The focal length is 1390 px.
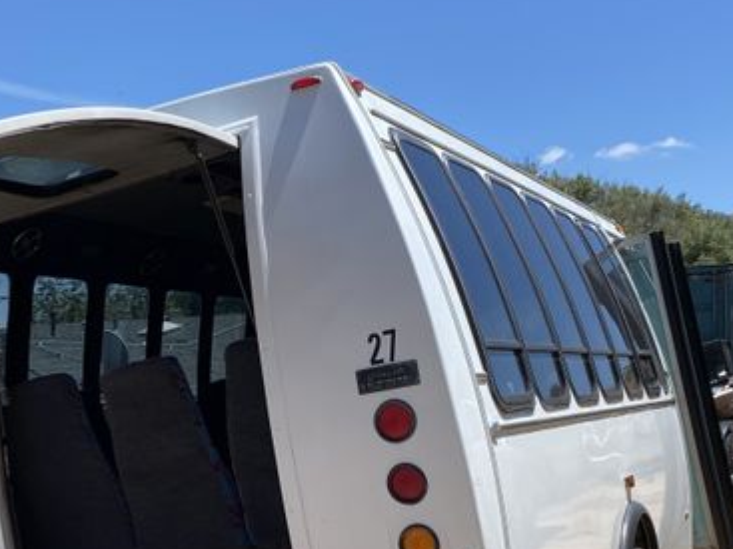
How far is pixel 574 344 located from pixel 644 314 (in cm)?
232

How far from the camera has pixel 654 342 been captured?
8.57m

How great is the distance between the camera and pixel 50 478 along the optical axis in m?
5.40

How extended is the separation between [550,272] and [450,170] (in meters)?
1.16

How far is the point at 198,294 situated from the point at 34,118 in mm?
2503

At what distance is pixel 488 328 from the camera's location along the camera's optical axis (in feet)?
16.5

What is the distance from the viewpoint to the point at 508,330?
5.33 meters

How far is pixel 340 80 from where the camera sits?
486 cm

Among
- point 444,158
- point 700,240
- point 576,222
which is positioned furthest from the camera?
point 700,240

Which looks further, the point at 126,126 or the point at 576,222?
the point at 576,222

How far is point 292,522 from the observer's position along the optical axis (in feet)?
15.0

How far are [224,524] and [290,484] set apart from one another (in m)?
0.83

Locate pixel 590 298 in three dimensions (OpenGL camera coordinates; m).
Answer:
(1.12, -0.13, -7.22)

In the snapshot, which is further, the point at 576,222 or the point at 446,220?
the point at 576,222

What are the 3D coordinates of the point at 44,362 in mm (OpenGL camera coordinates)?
(-1349, -365, -5749)

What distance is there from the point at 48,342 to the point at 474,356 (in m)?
2.01

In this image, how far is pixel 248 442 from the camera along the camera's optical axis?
17.2 feet

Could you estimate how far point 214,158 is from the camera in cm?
528

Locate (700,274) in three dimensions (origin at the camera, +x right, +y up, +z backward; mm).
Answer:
(4917, -25, -21446)

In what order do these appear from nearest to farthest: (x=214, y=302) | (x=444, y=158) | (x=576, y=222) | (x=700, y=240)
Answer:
(x=444, y=158) → (x=214, y=302) → (x=576, y=222) → (x=700, y=240)

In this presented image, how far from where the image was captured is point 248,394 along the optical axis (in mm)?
5253

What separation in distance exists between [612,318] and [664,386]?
1000 mm

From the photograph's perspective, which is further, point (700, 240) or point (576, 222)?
point (700, 240)
